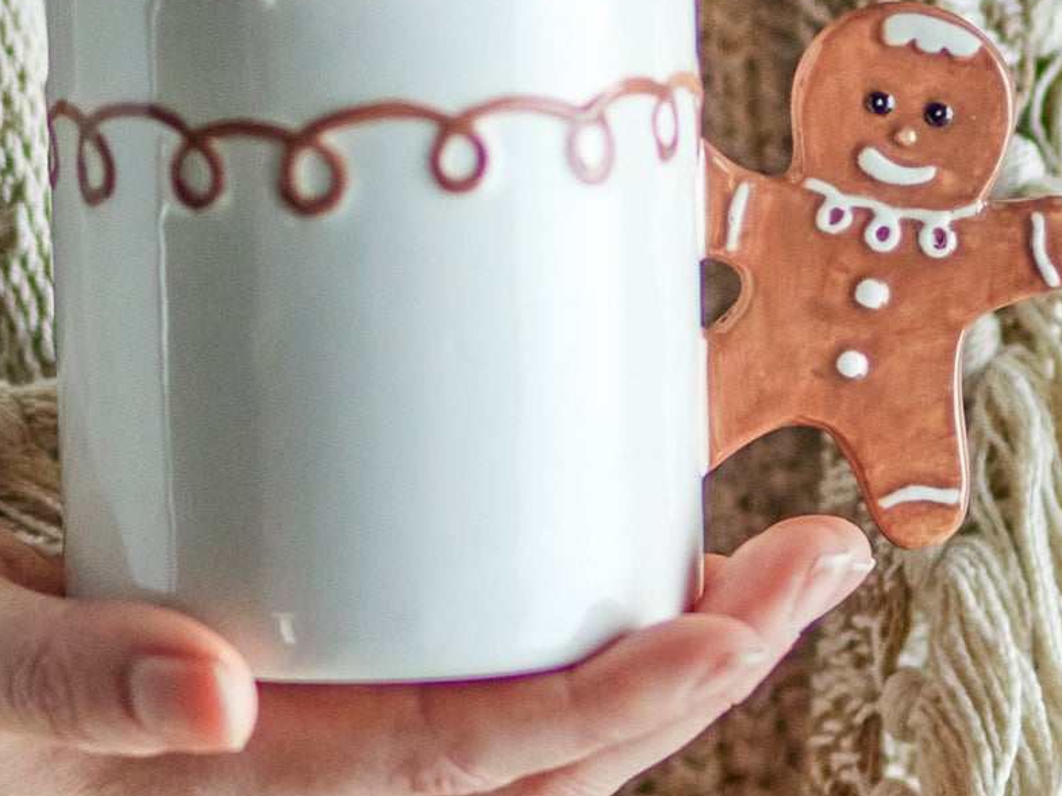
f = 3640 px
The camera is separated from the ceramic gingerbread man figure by 19.7 in.
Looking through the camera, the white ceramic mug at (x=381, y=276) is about 17.2 in away.
